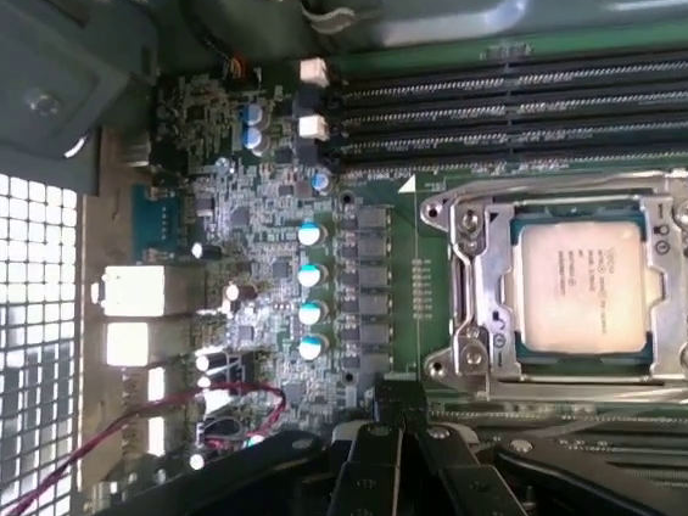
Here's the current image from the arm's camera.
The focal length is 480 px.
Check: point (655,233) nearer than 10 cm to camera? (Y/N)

N

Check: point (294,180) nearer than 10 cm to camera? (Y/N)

N

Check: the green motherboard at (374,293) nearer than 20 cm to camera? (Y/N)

Y

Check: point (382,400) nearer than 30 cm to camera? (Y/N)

Y

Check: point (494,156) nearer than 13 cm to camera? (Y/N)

N

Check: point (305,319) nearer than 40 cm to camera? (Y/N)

Y

